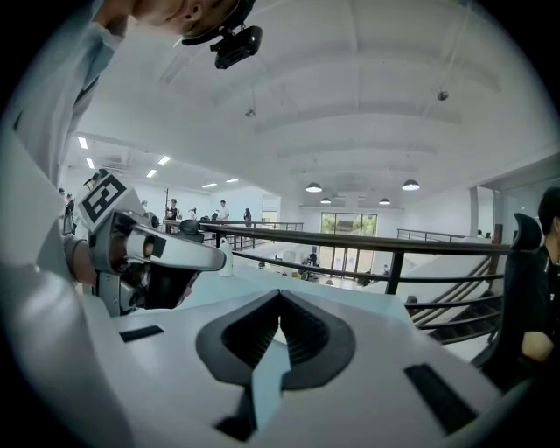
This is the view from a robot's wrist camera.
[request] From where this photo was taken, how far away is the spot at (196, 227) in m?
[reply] 1.11 metres
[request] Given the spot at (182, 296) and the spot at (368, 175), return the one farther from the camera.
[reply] the spot at (368, 175)
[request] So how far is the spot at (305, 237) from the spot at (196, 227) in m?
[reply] 1.00 metres
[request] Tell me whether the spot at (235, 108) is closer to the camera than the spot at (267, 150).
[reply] yes
